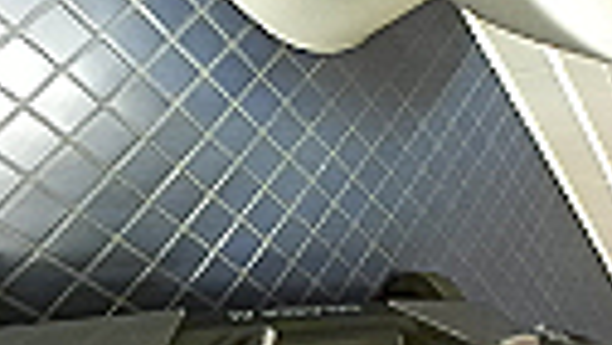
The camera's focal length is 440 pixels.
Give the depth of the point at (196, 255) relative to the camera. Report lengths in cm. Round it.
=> 52
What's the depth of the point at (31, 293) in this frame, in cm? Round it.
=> 44
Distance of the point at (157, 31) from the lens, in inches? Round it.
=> 20
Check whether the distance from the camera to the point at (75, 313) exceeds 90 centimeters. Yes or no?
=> No.
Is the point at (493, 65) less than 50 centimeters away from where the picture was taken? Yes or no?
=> No.
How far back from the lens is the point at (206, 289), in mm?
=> 531
